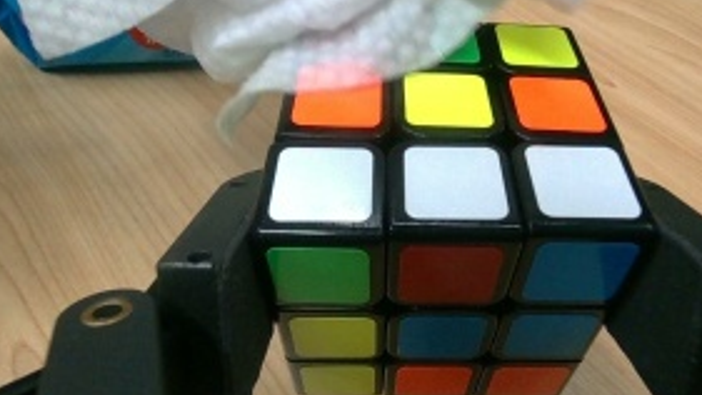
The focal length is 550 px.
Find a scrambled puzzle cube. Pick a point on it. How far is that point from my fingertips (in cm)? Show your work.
Where the fingertips would meet: at (424, 216), depth ≈ 11.2 cm
Scrambled puzzle cube: at (458, 228), depth ≈ 7.3 cm
Ahead = object depth - fingertip depth = 7.3 - 11.2 = -3.9 cm
Right of the fingertips ≈ 0.1 cm
Down from the fingertips ≈ -0.1 cm
Distance = sqrt(ahead^2 + right^2 + down^2) = sqrt((-3.9)^2 + 0.1^2 + (-0.1)^2) = 3.9 cm
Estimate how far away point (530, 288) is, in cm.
8.1
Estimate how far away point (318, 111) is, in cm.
8.6
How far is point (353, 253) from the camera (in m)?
0.075
